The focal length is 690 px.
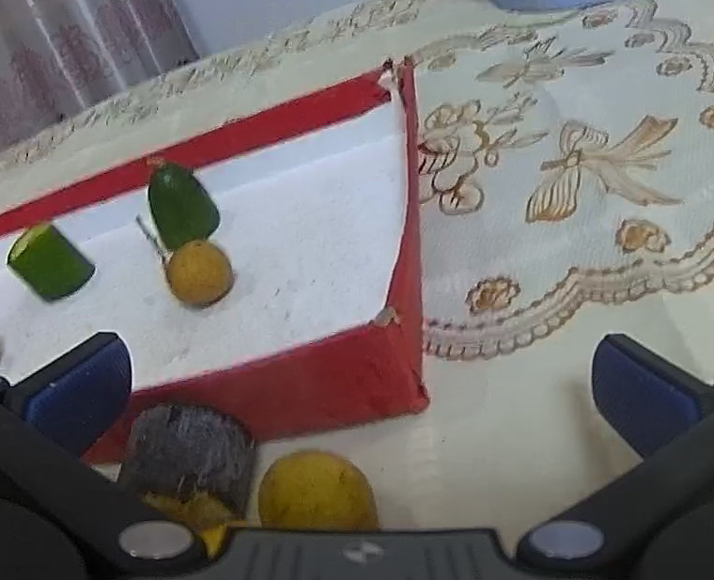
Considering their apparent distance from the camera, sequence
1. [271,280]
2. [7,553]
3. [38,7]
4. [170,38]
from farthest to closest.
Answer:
1. [170,38]
2. [38,7]
3. [271,280]
4. [7,553]

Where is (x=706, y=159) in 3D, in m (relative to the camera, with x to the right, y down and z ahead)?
(0.129, -0.044, 0.232)

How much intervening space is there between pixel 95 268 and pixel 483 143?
20.8 centimetres

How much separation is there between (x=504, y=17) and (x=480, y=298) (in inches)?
11.39

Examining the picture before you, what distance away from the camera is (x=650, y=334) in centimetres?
18.3

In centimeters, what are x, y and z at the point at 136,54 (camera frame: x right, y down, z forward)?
(-46.2, -47.6, 134.5)

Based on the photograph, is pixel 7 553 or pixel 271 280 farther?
pixel 271 280

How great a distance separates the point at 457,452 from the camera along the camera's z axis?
180mm

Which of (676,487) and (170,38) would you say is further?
(170,38)

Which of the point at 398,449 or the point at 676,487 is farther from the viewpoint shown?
the point at 398,449

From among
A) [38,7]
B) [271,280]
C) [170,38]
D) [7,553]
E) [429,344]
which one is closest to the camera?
[7,553]

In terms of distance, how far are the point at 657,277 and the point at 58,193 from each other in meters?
0.328

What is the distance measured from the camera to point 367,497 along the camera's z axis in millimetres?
161

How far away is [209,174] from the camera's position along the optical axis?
36.1cm

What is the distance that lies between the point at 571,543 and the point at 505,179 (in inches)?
9.03

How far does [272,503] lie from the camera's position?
0.523ft

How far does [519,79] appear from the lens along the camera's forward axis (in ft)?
1.140

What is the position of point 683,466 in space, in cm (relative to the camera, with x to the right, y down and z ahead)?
(3.6, 2.1, 7.1)

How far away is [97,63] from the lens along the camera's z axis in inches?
49.95

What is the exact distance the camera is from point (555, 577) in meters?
0.058

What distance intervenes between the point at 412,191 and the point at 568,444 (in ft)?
0.337

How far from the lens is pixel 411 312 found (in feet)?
0.671

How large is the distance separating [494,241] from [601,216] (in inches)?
1.56
